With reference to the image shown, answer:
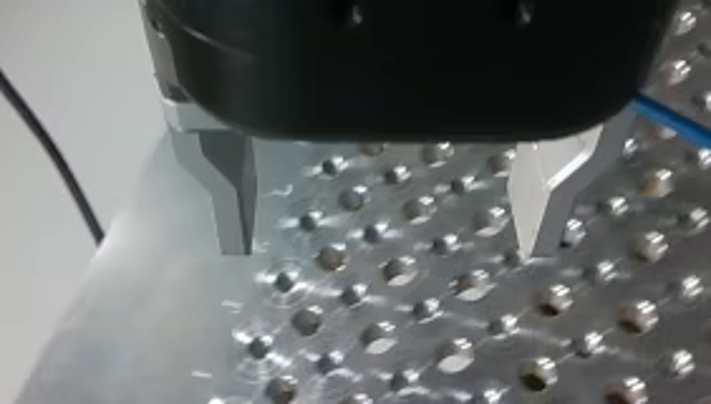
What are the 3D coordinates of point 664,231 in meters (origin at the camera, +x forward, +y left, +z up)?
(0.203, -0.080, -0.008)

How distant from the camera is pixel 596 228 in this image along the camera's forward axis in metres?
0.206

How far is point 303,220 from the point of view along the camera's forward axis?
0.225 metres

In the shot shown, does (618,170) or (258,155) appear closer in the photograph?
(618,170)

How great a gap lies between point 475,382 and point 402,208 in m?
0.055

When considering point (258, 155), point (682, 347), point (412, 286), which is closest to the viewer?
point (682, 347)

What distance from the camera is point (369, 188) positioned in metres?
0.227

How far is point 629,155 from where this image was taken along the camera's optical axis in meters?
0.216

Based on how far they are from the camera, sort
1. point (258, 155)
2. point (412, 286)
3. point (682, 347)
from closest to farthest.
point (682, 347), point (412, 286), point (258, 155)

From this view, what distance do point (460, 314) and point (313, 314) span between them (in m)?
0.039

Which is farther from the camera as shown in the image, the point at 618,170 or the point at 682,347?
the point at 618,170

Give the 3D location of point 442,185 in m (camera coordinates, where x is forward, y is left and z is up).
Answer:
(0.223, -0.025, 0.005)

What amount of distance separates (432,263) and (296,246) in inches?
1.57

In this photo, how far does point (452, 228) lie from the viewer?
0.704ft

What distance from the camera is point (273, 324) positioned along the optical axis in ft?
0.684

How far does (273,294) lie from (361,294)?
2.5 centimetres

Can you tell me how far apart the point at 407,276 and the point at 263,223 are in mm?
47

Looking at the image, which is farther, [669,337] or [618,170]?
[618,170]

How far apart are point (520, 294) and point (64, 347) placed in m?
0.128

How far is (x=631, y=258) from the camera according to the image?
7.88 inches

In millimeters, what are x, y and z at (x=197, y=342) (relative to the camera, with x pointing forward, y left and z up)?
(210, 43, -39)

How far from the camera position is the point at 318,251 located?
0.219 m

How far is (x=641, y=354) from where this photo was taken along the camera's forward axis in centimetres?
18.7
